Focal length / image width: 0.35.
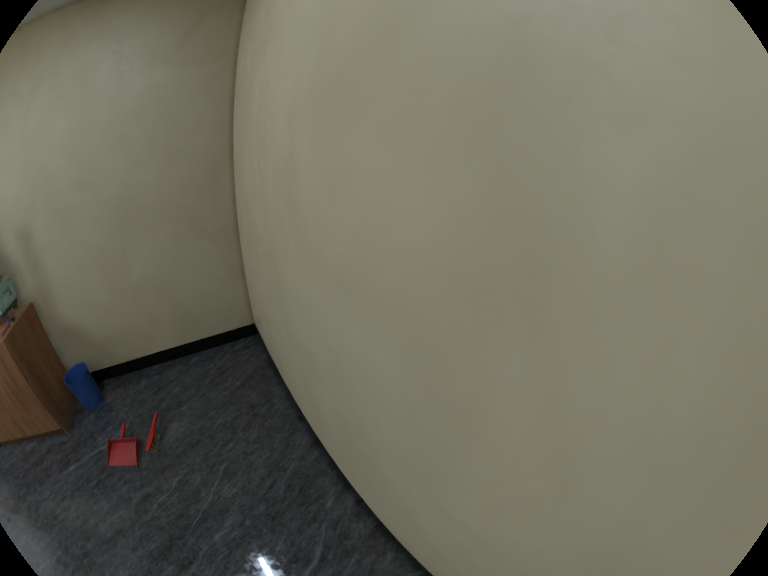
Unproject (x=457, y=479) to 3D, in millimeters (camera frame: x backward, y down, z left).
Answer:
(-354, 312, -120)

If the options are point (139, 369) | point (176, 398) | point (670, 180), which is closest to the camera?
point (670, 180)

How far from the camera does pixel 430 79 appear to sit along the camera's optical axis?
0.741 ft

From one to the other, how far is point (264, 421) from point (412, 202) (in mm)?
1514

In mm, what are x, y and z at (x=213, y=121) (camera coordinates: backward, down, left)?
(-1209, -1018, 1042)

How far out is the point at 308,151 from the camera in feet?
1.615

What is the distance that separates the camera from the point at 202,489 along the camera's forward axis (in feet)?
2.814

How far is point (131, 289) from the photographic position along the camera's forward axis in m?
1.249

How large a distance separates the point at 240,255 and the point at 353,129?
1.651 metres

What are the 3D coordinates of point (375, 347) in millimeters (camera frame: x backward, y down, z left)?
(-456, 102, 15)

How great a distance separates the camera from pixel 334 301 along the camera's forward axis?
54.8 centimetres

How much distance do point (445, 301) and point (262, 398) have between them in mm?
1575

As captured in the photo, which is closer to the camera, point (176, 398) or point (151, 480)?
point (151, 480)

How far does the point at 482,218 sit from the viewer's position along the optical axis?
0.767 ft

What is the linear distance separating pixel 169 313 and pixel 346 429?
160.8cm

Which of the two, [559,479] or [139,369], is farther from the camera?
[139,369]

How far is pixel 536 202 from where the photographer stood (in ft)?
0.613

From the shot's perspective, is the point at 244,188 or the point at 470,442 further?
the point at 244,188

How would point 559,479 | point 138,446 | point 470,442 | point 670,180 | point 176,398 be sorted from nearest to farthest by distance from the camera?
point 670,180, point 559,479, point 470,442, point 138,446, point 176,398

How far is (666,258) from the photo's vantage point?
0.363 ft

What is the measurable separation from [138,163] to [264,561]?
2.136 meters

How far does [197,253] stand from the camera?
4.907ft

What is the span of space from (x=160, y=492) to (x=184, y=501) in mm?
162
